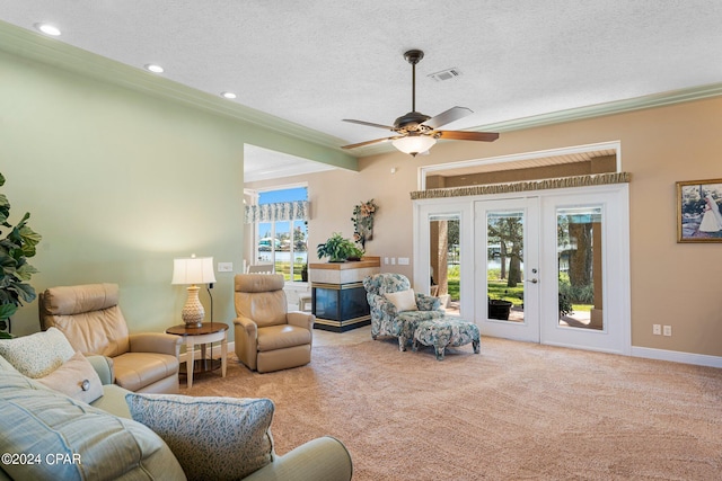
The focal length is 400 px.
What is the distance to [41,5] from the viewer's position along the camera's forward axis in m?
2.77

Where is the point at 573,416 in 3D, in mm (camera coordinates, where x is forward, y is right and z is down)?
(3094, 1644, 1361)

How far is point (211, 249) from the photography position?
4.87m

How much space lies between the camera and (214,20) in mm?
2992

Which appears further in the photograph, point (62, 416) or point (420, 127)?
point (420, 127)

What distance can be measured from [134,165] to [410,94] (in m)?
3.02

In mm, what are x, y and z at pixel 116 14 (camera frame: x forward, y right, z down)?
(2877, -1756, -1630)

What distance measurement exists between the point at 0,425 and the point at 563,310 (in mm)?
5600

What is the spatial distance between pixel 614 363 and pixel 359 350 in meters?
2.91

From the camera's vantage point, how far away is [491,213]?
230 inches

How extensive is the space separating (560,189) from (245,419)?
516cm

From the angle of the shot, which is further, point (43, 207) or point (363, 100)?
point (363, 100)

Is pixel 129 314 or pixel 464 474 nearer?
pixel 464 474

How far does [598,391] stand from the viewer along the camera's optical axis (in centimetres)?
363

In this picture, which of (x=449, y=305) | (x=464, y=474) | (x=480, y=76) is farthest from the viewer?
(x=449, y=305)

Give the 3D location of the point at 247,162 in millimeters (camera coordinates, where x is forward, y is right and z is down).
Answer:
(7863, -2228, -1530)

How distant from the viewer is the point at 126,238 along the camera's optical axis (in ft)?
13.4

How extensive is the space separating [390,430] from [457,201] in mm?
3998

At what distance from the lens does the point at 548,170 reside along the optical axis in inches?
222

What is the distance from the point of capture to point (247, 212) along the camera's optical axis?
9.38m

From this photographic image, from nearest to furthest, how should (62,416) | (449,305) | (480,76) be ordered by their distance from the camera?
(62,416) → (480,76) → (449,305)

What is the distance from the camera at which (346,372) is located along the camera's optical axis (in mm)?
4199

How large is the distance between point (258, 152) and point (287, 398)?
4.64m
